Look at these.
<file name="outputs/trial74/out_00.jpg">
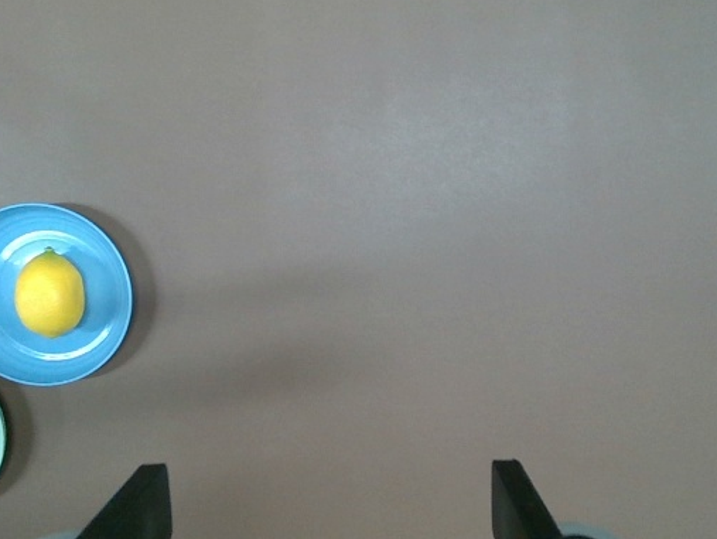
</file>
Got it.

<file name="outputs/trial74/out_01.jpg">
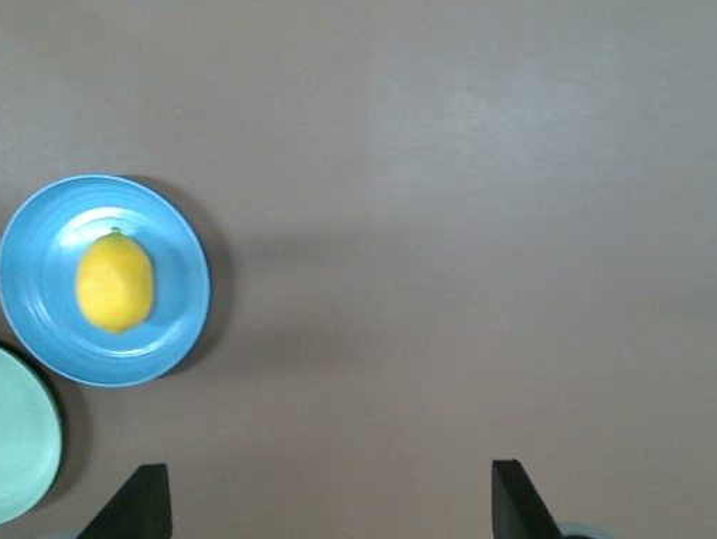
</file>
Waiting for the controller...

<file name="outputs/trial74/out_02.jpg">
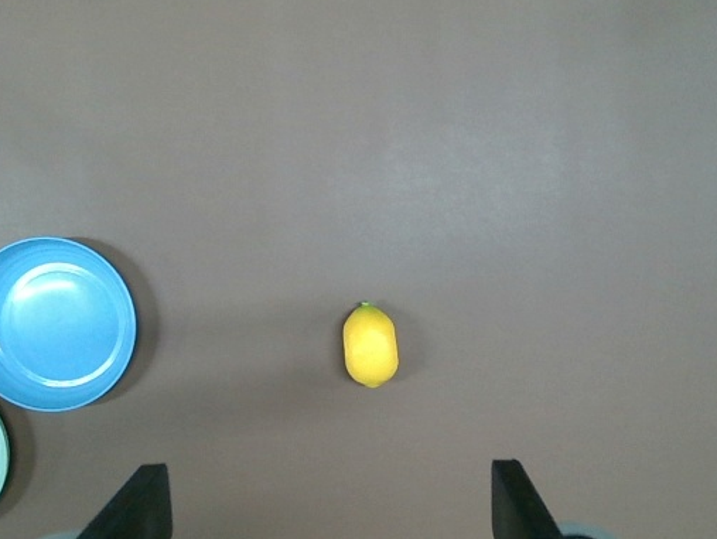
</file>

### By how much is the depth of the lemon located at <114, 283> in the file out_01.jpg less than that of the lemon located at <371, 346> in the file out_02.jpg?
0.103 m.

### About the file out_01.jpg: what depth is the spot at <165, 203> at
About 0.483 m.

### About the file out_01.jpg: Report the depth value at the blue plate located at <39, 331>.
About 0.520 m.

